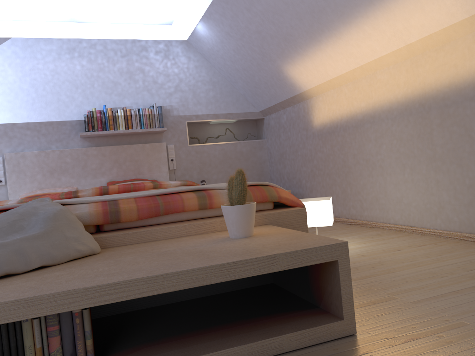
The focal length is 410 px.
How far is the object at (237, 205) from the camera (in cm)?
166.0
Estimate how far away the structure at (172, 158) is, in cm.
483.5
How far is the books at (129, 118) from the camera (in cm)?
457.1
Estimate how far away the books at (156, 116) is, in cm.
467.6
